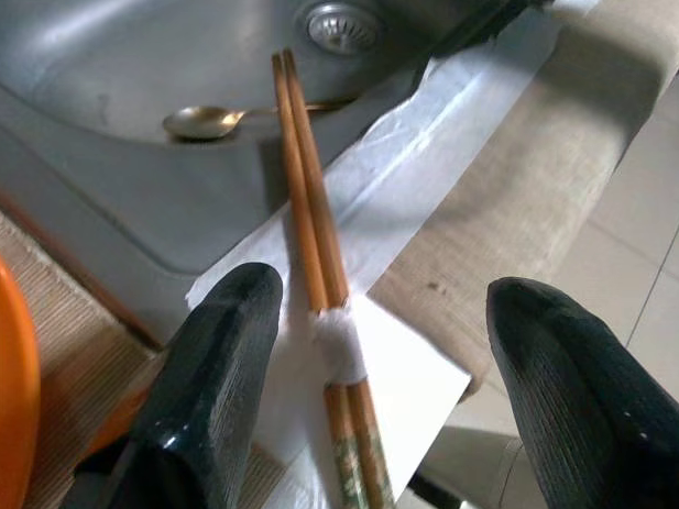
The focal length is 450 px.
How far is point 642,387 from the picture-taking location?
62 millimetres

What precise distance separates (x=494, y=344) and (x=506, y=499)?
40.8 centimetres

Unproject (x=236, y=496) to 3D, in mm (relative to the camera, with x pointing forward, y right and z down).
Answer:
(74, -17, 41)

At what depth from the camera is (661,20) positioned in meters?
0.25

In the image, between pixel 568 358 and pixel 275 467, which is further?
pixel 275 467

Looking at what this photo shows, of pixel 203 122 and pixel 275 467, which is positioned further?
pixel 203 122

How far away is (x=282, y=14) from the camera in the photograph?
51.9 centimetres

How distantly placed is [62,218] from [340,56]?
0.41 m

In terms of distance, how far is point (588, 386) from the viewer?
64mm

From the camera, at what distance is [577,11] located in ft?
0.81

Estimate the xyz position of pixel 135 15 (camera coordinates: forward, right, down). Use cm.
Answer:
(46.5, -21.4, -25.1)

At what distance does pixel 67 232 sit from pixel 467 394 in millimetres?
155

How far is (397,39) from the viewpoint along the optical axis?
1.691ft

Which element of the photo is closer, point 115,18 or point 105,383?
point 105,383

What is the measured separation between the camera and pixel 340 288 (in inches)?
6.13

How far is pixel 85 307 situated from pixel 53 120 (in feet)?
0.29

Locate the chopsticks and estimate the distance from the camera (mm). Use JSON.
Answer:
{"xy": [317, 276], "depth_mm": 155}

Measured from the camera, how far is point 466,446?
1.674ft
